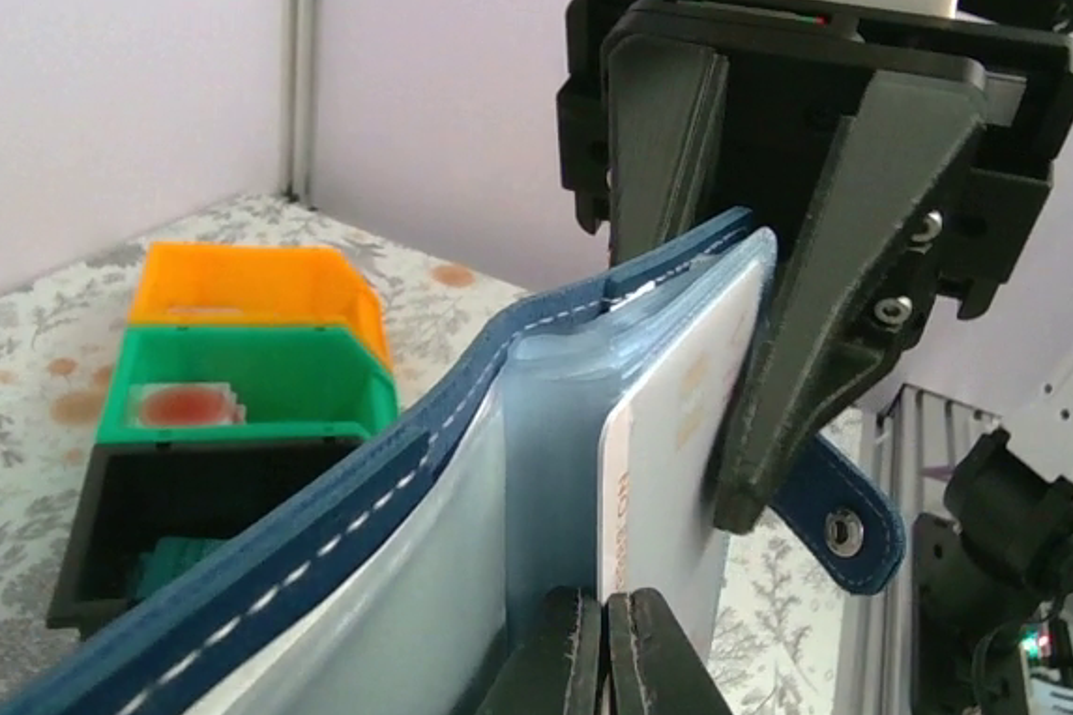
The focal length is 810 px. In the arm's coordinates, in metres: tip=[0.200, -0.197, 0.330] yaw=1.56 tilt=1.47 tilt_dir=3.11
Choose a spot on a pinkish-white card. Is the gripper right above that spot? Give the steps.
Pinkish-white card: at (675, 437)
Going straight down, the gripper lands at: (607, 633)
Gap right in the image ≈ 0.006 m
Gap up in the image ≈ 0.022 m
Image right, in the arm's axes = (cos(yaw), sin(yaw)) = (cos(1.56), sin(1.56)) = (0.011, 1.000)
Image up, in the arm's axes = (-sin(yaw), cos(yaw)) = (-1.000, 0.011)
Move = gap right · image right + gap up · image up = 0.006 · (0.011, 1.000) + 0.022 · (-1.000, 0.011) = (-0.022, 0.006) m
New position = tip + move = (0.200, -0.197) + (-0.022, 0.006) = (0.178, -0.191) m
Length of the move = √((-0.022)² + 0.006²) = 0.023 m
Lined up (within 0.02 m)? 0.023 ≥ 0.02, so no
